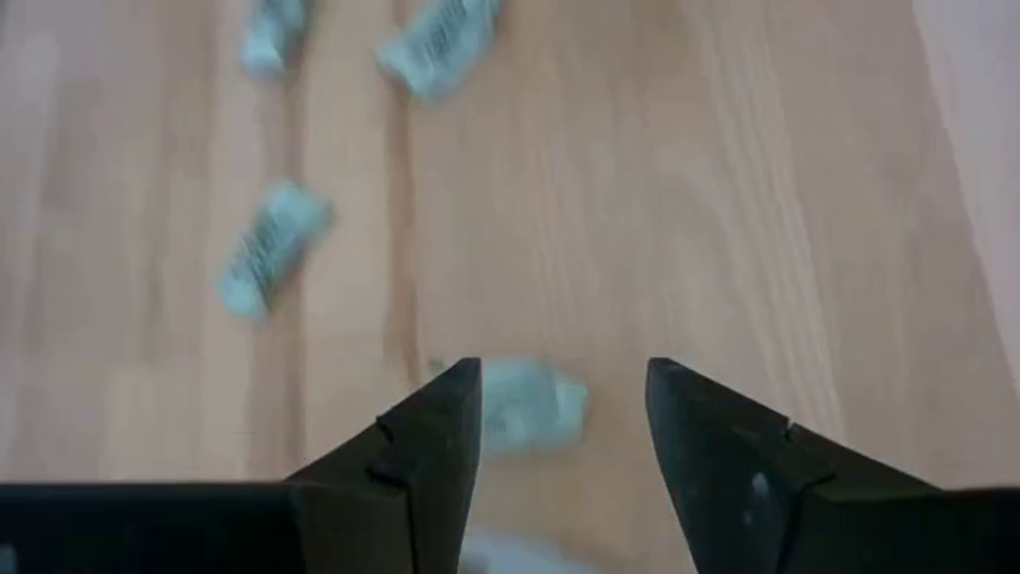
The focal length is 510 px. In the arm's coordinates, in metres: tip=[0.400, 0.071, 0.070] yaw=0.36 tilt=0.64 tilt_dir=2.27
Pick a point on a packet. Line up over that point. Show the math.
Packet: pixel (529, 402)
Where the gripper would land: (594, 389)
Offset right in the picture ~ -0.022 m
Offset up in the picture ~ -0.005 m
Picture right, in the arm's axes = (cos(yaw), sin(yaw)) = (cos(0.36), sin(0.36)) = (0.936, 0.352)
Picture up, in the arm's axes = (-sin(yaw), cos(yaw)) = (-0.352, 0.936)
Move = offset right * picture right + offset up * picture up = -0.022 * (0.936, 0.352) + (-0.005) * (-0.352, 0.936) = (-0.019, -0.012) m
Target = tip + move = (0.400, 0.071) + (-0.019, -0.012) = (0.381, 0.059) m
Length of the move = sqrt((-0.019)**2 + (-0.012)**2) = 0.022 m
Lined up before moving (within 0.02 m)? 0.022 >= 0.02, so no
